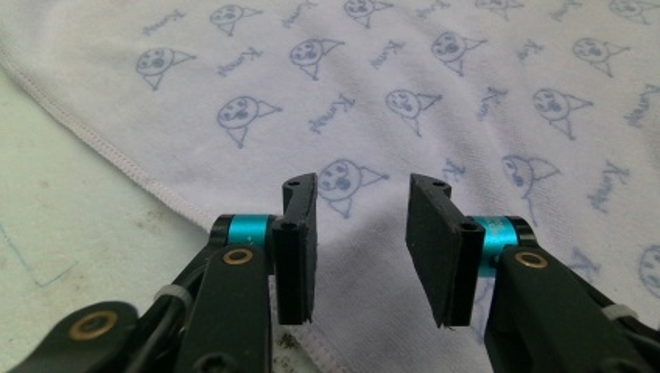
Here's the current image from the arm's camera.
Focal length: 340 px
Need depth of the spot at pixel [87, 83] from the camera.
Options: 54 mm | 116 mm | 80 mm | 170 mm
170 mm
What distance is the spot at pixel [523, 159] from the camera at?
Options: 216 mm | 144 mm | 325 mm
144 mm
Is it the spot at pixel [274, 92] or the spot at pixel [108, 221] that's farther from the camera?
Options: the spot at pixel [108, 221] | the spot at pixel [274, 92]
the spot at pixel [274, 92]
